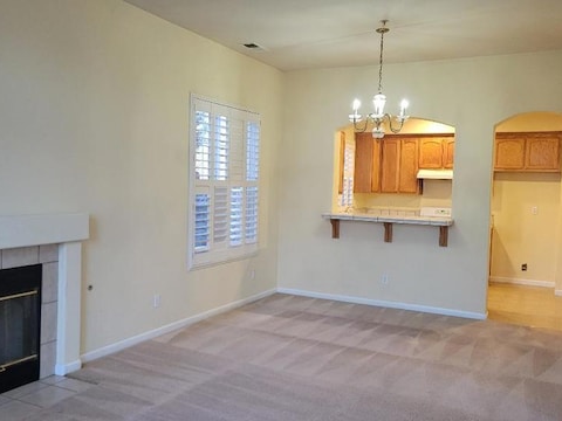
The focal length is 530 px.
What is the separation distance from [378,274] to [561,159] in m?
3.35

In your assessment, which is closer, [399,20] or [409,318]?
[399,20]

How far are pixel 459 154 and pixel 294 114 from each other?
218cm

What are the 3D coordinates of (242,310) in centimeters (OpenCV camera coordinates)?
(-44, 116, 610)

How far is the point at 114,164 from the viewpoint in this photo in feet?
14.4

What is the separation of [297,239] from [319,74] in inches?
85.3

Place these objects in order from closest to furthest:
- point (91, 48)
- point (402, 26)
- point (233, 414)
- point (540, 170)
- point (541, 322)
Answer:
1. point (233, 414)
2. point (91, 48)
3. point (402, 26)
4. point (541, 322)
5. point (540, 170)

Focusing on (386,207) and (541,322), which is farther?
(386,207)

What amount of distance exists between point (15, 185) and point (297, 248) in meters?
4.07

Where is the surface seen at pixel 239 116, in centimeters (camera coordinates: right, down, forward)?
(-48, -108, 602)

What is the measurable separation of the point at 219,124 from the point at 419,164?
12.1ft

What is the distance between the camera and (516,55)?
5742mm

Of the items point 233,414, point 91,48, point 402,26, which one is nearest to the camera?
point 233,414

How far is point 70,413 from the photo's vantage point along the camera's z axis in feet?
10.9

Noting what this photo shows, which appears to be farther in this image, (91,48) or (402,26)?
(402,26)

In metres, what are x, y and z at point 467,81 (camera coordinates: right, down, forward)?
(2.11, -1.46, 5.98)

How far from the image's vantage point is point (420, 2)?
4.22 m

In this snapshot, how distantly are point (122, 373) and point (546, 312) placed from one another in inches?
198

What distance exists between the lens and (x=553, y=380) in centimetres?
417

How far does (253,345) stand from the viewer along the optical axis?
4825mm

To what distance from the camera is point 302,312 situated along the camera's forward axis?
20.0 feet

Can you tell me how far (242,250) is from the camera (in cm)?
626

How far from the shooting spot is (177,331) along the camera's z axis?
515cm
